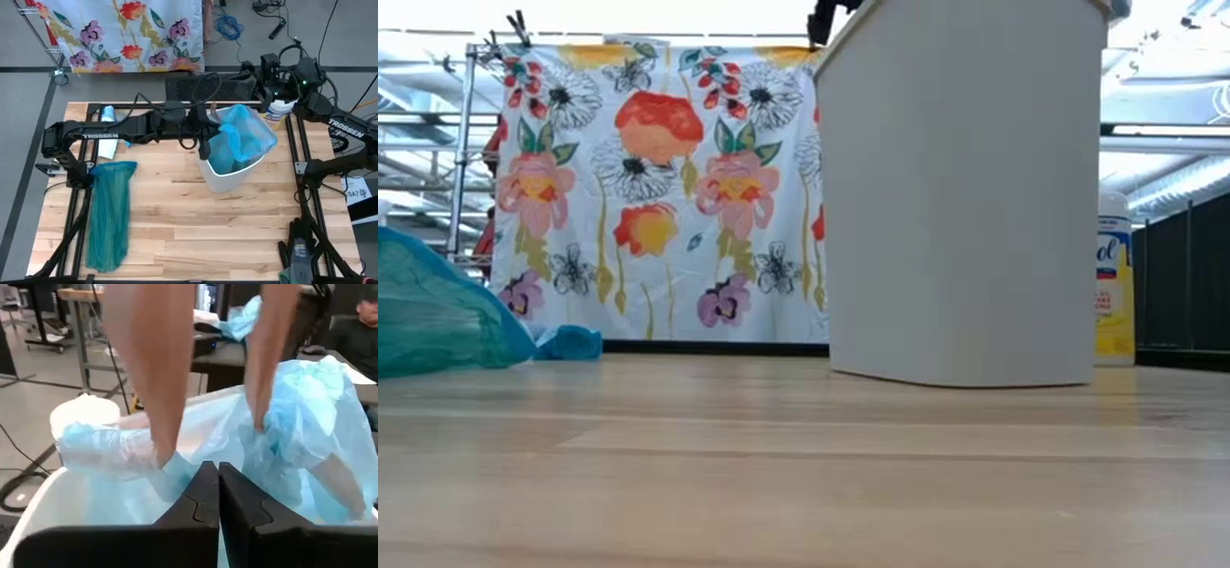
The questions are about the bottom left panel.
**Question:** the spot at pixel (23, 333) further than 6 metres from cam
Reply YES or NO.
**Answer:** NO

**Question:** the spot at pixel (225, 516) further than 0.1 metres from cam
Reply YES or NO.
**Answer:** NO

**Question:** the spot at pixel (2, 409) further than 5.8 metres from cam
Reply YES or NO.
**Answer:** NO

**Question:** the spot at pixel (368, 388) further than 0.4 metres from cam
Reply YES or NO.
**Answer:** YES

**Question:** the spot at pixel (19, 412) further than 3 metres from cam
Reply YES or NO.
**Answer:** NO

**Question:** the spot at pixel (238, 499) further than 0.03 metres from cam
Reply YES or NO.
**Answer:** YES

**Question:** the depth at the spot at pixel (33, 358) in m? Number only.
**Answer:** 3.49

